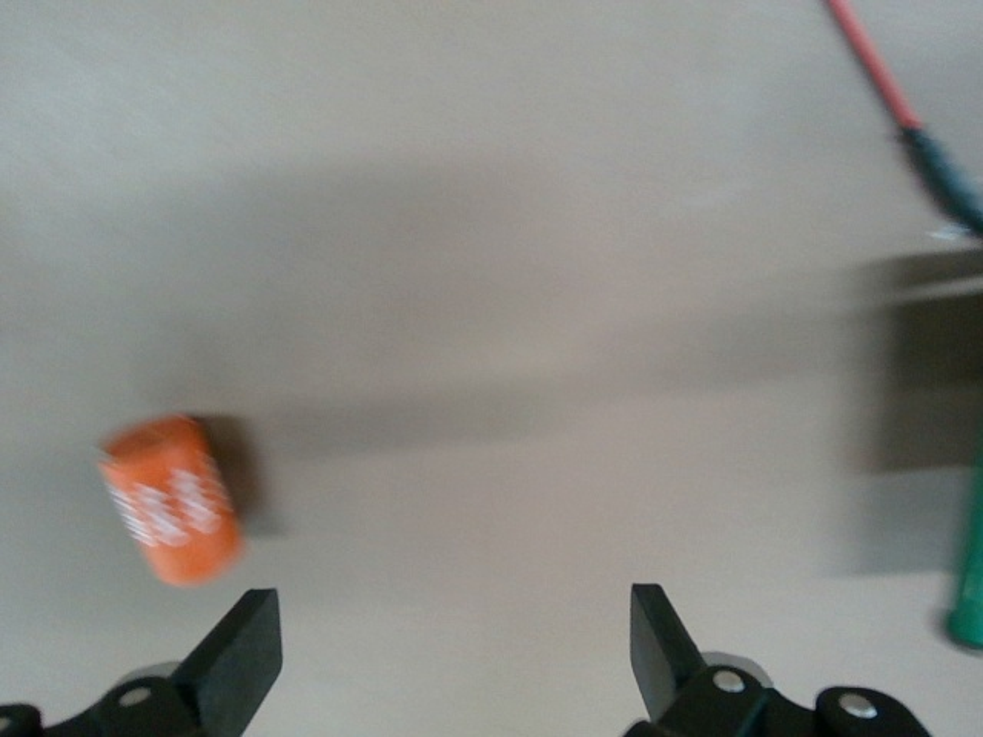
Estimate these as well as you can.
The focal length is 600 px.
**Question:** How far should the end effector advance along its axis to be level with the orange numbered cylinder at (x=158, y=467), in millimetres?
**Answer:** 126 millimetres

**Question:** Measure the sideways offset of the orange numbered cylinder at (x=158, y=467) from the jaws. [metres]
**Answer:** left: 0.155 metres

